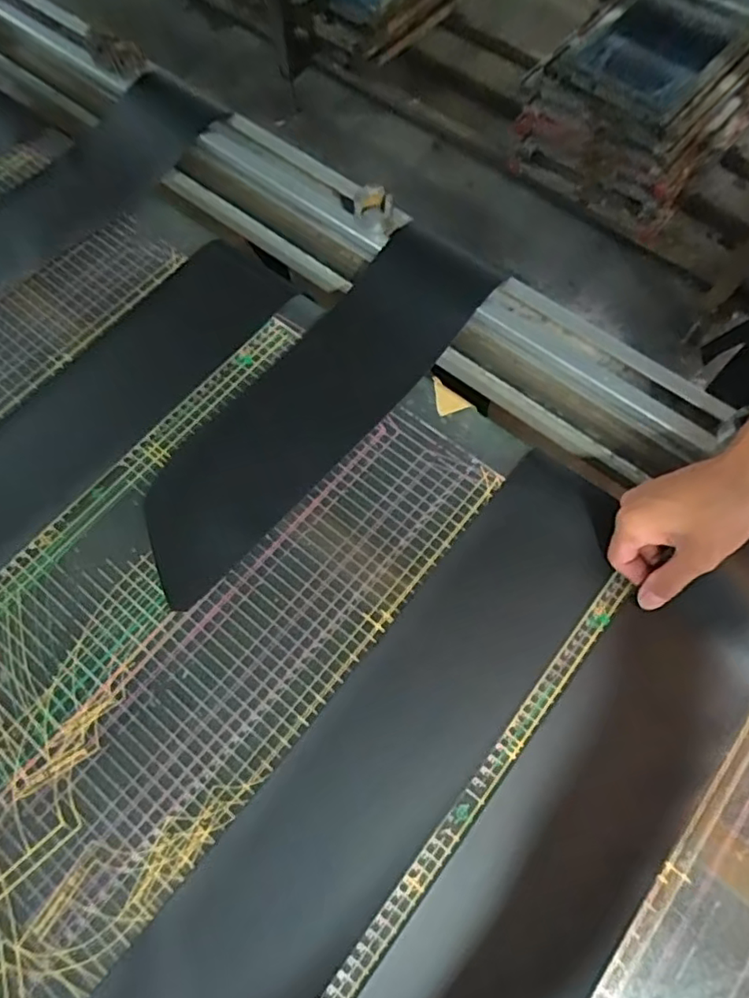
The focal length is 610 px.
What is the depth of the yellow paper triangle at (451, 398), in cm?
56.3
